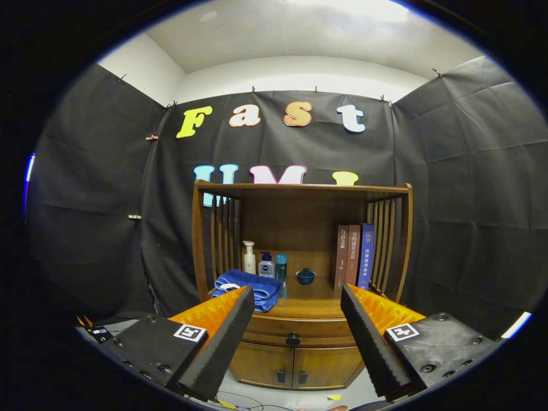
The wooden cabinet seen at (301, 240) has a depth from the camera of 0.75 m.
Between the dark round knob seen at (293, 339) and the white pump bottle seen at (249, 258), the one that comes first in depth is the dark round knob.
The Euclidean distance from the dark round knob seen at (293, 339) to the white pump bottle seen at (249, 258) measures 0.36 m.
